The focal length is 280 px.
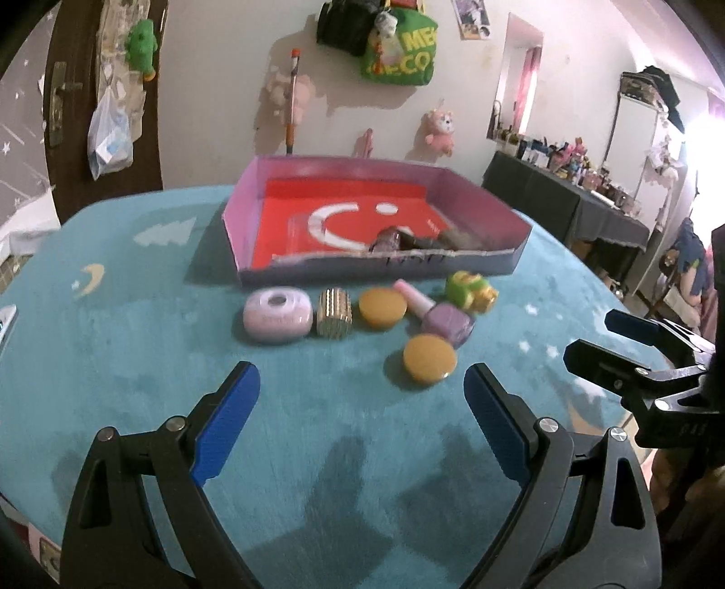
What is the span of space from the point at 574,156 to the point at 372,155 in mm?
1367

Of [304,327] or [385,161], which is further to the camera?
[385,161]

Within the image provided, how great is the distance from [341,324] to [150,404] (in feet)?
0.48

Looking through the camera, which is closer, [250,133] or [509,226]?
[509,226]

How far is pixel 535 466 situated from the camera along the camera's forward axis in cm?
5.3

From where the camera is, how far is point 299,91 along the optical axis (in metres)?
0.96

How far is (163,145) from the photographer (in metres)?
0.99

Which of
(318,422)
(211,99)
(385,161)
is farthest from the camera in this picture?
(211,99)

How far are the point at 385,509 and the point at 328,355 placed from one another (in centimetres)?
11.0

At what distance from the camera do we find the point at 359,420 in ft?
0.51

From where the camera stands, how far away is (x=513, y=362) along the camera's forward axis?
0.20 meters

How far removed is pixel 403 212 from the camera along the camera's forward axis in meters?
0.40

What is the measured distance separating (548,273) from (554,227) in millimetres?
961

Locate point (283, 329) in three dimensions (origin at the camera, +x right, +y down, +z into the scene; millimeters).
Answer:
(-51, 27, 182)

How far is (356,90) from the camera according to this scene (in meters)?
1.07

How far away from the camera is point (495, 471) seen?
130mm

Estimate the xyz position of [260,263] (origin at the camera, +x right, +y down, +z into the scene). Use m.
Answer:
(-0.096, -0.024, 0.256)

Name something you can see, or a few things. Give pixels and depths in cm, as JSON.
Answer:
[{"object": "green-yellow toy", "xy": [469, 290], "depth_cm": 22.5}, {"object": "lilac case", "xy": [277, 314], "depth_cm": 18.3}, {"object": "red floor", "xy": [282, 215], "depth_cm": 35.0}, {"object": "dark side table", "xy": [566, 209], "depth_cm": 94.5}, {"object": "purple polish bottle", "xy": [447, 317], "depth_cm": 20.9}]
